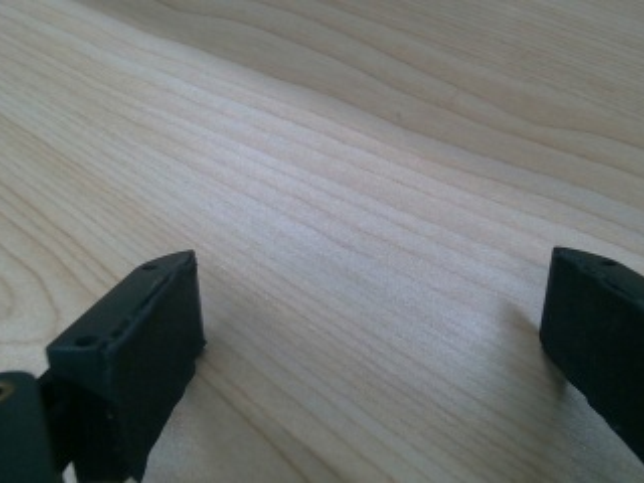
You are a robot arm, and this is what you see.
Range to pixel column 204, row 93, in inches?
5.6
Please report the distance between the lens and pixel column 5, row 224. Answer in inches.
4.7
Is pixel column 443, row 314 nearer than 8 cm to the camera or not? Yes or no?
No
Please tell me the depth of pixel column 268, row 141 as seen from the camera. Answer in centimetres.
13.1
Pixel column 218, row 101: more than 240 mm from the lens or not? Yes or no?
No
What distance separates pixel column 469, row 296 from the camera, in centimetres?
10.6
